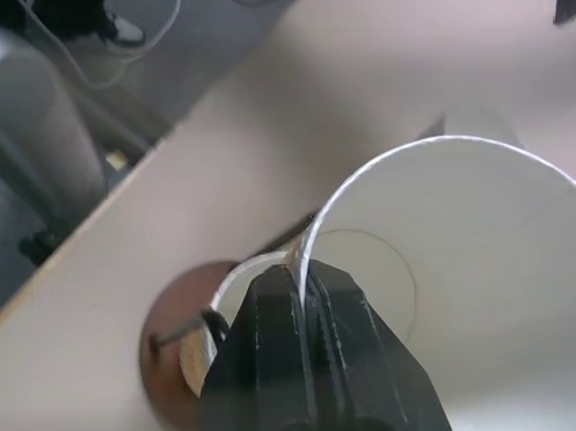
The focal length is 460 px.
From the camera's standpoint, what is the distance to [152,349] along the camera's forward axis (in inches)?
9.72

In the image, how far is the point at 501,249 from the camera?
0.378 ft

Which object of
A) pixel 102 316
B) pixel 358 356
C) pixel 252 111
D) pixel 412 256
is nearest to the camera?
pixel 358 356

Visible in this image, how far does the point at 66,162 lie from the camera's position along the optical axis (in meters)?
0.431

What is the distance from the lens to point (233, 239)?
11.54 inches

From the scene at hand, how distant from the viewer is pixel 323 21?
15.82 inches

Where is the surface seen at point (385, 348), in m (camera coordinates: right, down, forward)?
(0.014, 0.019, 0.066)

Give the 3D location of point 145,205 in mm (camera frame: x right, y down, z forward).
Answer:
(-88, -6, 276)

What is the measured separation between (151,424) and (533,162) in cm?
22.6

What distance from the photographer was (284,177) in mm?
326

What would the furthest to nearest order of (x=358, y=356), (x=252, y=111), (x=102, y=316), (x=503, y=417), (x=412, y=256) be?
(x=252, y=111) > (x=102, y=316) > (x=412, y=256) > (x=503, y=417) > (x=358, y=356)

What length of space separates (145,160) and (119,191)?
28mm

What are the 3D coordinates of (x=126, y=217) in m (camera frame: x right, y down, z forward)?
(-0.097, 0.001, 0.268)

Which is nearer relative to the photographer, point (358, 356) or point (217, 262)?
point (358, 356)

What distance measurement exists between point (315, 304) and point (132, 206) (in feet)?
0.725

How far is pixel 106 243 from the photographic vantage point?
258 mm

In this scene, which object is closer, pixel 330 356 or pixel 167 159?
pixel 330 356

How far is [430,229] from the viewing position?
127 millimetres

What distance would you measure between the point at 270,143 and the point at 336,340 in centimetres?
27.5

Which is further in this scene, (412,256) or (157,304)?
(157,304)

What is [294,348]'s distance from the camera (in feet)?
0.214

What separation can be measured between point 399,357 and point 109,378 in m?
0.215

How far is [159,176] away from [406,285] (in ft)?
0.617
